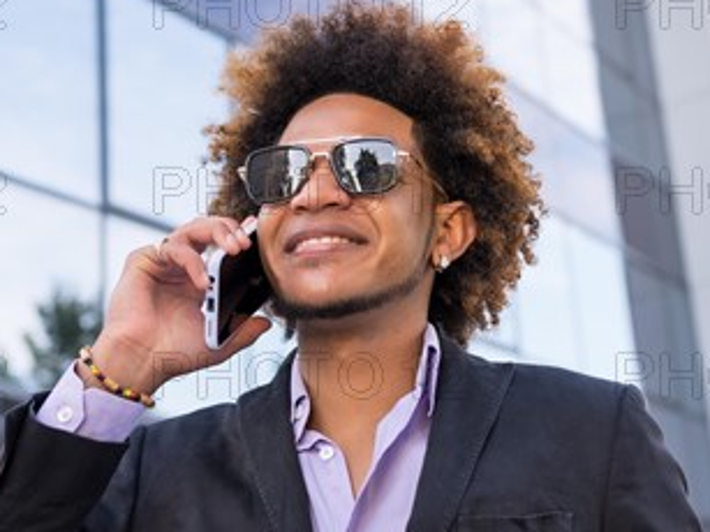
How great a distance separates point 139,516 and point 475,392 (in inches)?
22.6

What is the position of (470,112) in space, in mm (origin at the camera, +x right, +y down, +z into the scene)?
(261, -347, 2903)

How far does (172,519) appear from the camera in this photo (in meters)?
2.02

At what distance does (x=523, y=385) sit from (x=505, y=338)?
440 inches

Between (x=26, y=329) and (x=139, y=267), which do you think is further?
(x=26, y=329)

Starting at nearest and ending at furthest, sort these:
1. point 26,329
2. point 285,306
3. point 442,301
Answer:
point 285,306, point 442,301, point 26,329

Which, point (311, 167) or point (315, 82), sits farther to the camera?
point (315, 82)

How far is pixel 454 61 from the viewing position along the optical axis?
2955 mm

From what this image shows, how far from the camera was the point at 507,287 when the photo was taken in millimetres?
2961

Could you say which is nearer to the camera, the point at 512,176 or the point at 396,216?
the point at 396,216

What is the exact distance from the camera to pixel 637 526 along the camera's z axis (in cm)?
190

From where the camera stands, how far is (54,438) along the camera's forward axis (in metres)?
1.85

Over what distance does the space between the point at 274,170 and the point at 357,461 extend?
1.80ft

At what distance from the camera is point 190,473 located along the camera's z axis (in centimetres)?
209

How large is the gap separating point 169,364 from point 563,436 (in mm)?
630

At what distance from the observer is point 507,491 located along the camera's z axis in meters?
1.93

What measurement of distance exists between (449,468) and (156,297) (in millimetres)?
559

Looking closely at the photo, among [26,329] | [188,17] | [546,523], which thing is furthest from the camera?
[188,17]

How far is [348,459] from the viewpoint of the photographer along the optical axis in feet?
7.07

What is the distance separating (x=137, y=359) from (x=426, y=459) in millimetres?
473

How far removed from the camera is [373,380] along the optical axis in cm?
225

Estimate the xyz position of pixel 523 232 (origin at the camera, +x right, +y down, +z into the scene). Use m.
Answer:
(0.40, -0.08, 3.02)

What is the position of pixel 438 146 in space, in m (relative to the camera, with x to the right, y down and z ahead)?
(0.18, -0.26, 2.78)
